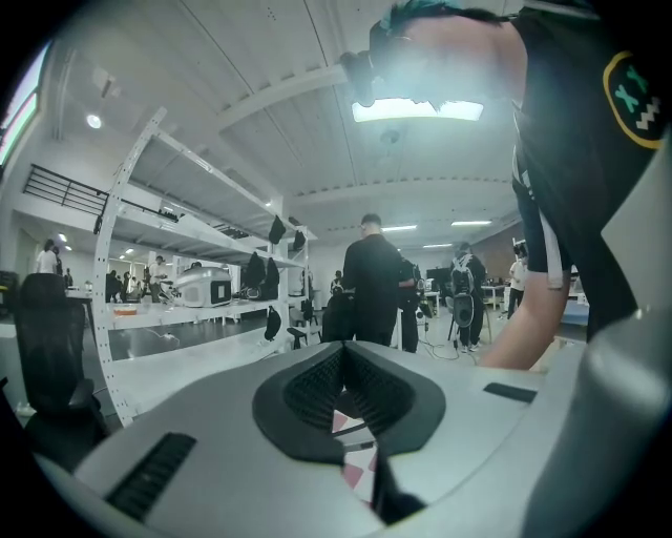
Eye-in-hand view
Q1. Can you tell how much farther the camera is from the point at (477,185) than from the point at (424,146)? Use feet. Round it. Answer in JSON.
A1. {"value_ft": 2}

Q2. Guess how far the point at (260,183) is from the lens. Use feet. Round it. Answer in JSON.
A2. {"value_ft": 7}

Q3. Okay, the point at (404,224) versus the point at (333,167): which one's closer to the camera? Answer in JSON.
A3. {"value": "point at (333,167)"}

Q4. Work out how far the point at (333,167) is from the point at (260,183). Use feet. Round it. Answer in JSON.
A4. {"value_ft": 4}

